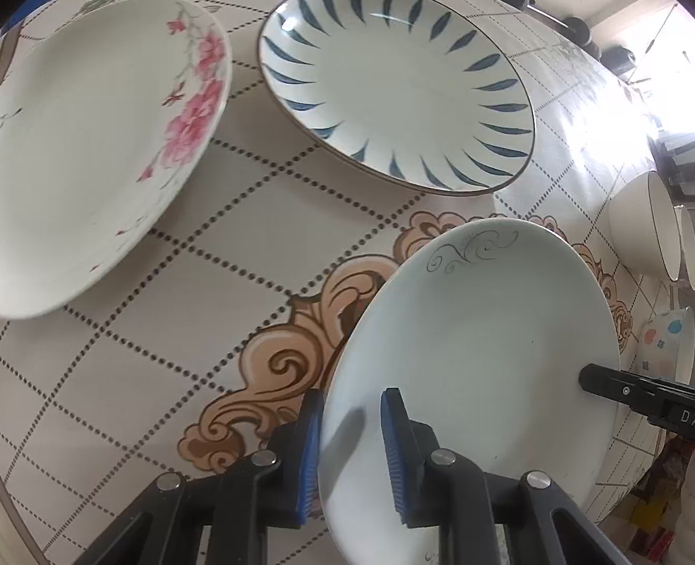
d(the pale scroll-pattern plate located at (x=477, y=356), the spot at pixel (x=179, y=425)):
14.9 cm
the patterned tabletop located at (x=255, y=233) observed depth:
14.4 cm
distance from the blue-leaf plate located at (x=400, y=88) to the patterned tabletop located at (x=255, y=233):
12.7 cm
